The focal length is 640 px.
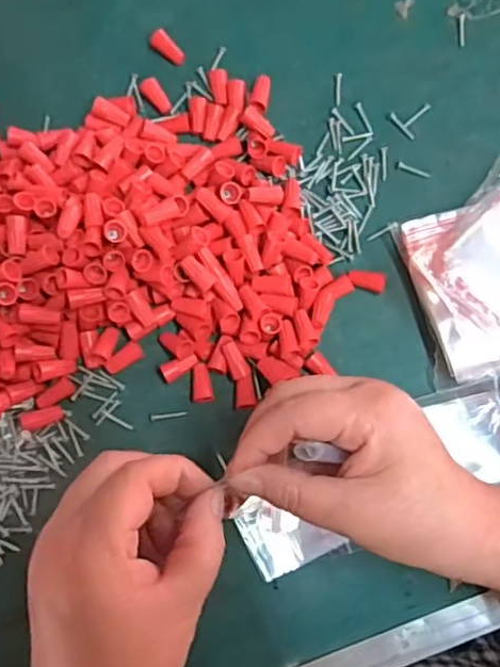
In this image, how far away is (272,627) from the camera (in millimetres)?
348

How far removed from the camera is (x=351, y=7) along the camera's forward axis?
0.423 m

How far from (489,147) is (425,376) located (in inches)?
5.93

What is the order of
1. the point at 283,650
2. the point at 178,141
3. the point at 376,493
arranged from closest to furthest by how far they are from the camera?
1. the point at 376,493
2. the point at 283,650
3. the point at 178,141

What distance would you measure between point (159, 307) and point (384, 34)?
23.0 centimetres

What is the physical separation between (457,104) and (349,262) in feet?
0.409

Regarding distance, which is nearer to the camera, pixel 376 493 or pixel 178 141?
pixel 376 493

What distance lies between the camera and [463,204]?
1.240ft

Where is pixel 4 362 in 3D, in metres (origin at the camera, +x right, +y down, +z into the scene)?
(-0.137, 0.018, 0.376)

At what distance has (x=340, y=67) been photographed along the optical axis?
0.414 m

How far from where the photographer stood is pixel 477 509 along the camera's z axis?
267 millimetres

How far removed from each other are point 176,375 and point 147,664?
174 mm

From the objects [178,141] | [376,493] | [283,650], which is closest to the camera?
[376,493]

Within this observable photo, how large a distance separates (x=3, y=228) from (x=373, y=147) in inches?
8.91

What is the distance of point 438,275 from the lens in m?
0.342

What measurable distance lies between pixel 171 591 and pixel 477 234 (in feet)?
0.793

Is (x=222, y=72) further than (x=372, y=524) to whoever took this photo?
Yes

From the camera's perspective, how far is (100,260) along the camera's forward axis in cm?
37.4

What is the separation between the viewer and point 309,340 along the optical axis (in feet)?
1.188

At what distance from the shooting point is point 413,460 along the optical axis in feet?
0.857

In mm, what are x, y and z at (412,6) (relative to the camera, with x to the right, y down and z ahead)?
(108, -212, 416)

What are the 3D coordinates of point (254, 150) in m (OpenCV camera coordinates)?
(0.005, -0.112, 0.398)
